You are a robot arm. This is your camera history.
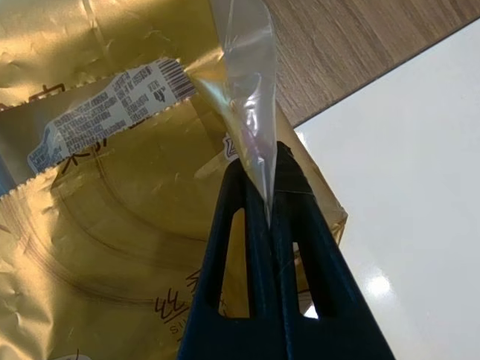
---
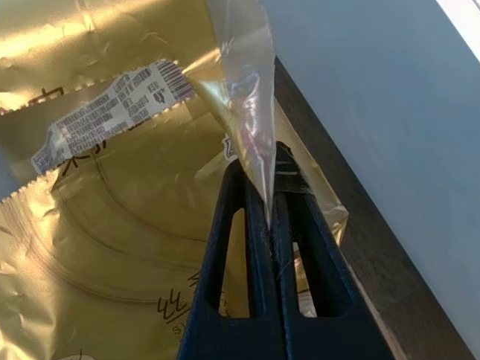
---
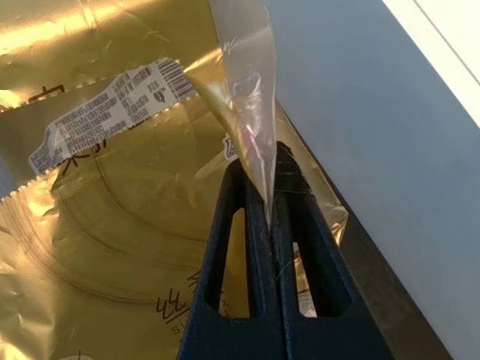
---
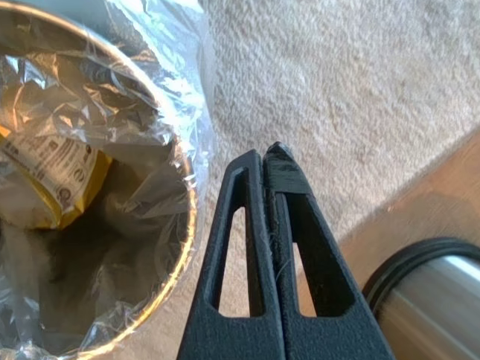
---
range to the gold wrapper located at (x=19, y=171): 35.0cm
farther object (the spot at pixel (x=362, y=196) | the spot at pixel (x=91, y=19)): The spot at pixel (x=362, y=196)
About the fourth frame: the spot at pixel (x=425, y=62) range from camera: 59.1cm
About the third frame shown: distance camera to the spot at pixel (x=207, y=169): 14.3cm
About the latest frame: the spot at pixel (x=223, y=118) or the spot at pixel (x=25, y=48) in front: The spot at pixel (x=25, y=48)
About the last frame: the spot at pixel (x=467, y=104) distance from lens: 61.6cm
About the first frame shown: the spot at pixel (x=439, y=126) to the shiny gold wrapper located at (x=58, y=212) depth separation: 12.4cm
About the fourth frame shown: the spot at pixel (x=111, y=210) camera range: 38.3cm
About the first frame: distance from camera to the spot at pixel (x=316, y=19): 26.4cm
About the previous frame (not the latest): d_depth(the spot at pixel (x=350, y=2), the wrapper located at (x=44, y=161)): 23.6cm
